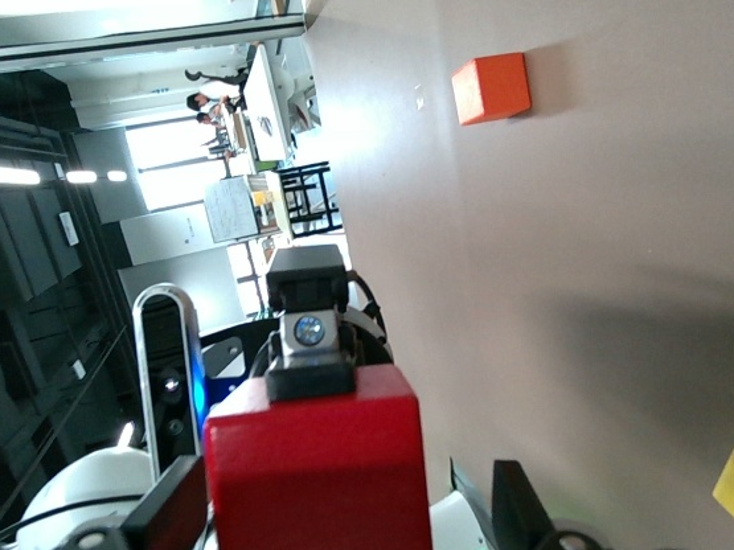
Relative to the camera, is pixel 86,57 nearer than pixel 733,103? Yes or no?
no
